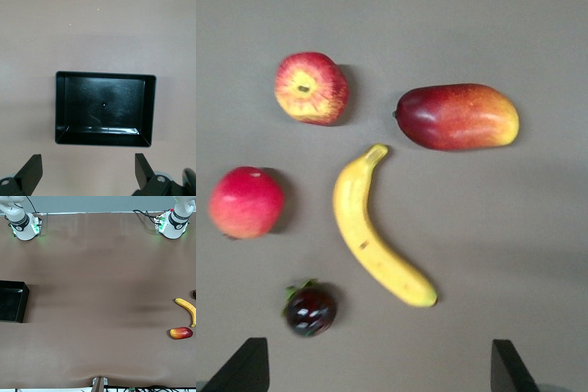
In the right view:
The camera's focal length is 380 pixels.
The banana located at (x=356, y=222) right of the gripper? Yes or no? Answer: No.
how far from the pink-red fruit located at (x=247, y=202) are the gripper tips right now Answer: About 11.5 in.
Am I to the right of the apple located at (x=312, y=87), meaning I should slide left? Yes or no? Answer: Yes.
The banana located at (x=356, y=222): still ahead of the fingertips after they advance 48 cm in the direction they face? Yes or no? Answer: No.
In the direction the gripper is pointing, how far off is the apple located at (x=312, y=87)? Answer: About 8.5 in.
